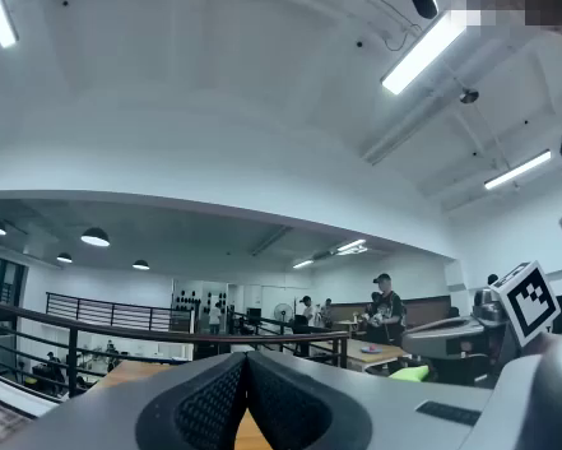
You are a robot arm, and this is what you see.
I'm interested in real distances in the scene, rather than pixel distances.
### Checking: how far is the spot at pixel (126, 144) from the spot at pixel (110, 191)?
about 2 feet

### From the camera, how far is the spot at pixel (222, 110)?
about 7 feet

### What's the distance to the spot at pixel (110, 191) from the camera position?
about 4 feet

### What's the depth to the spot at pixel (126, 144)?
about 5 feet

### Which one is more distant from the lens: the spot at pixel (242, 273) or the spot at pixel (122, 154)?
the spot at pixel (242, 273)

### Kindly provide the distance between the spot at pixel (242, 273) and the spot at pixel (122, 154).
about 18 feet

